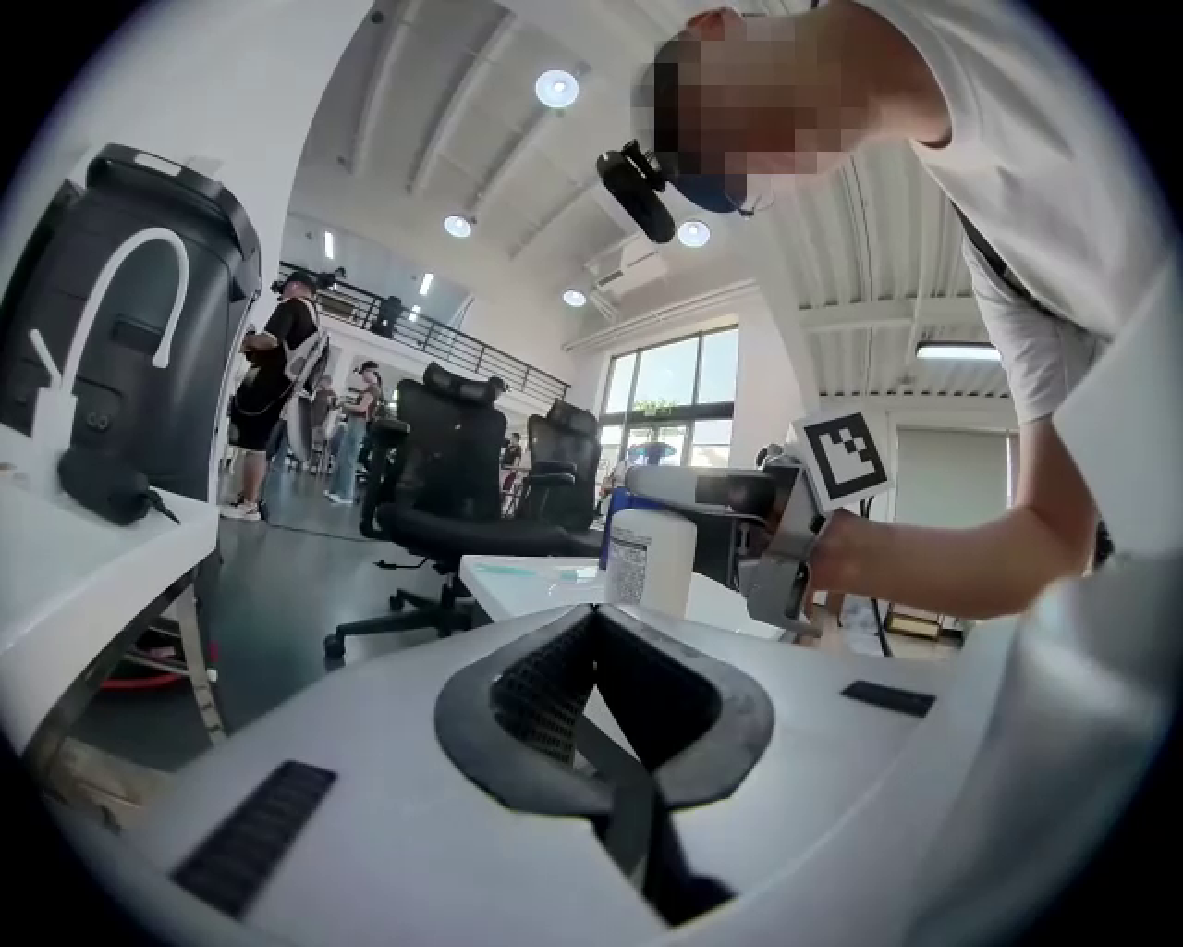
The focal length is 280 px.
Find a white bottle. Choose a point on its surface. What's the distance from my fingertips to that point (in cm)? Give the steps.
Where the fingertips would meet: pixel (608, 598), depth ≈ 11.0 cm
White bottle: pixel (651, 544), depth ≈ 19.6 cm
Forward = object depth - fingertip depth = 19.6 - 11.0 = 8.6 cm
Right of the fingertips ≈ 3.7 cm
Down from the fingertips ≈ 0.0 cm
Straight-line distance = sqrt(forward^2 + right^2 + down^2) = sqrt(8.6^2 + 3.7^2 + 0.0^2) = 9.4 cm
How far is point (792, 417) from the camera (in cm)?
360.4
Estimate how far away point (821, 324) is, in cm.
187.9
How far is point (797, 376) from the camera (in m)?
2.629
